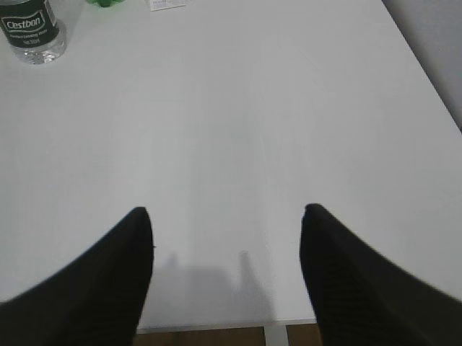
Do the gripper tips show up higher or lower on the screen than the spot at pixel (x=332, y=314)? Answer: Higher.
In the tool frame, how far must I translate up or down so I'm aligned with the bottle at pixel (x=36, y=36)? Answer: Up: 3.7 cm.
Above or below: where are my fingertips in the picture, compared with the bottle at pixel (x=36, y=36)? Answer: Below.
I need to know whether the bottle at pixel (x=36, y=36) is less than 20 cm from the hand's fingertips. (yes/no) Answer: No.
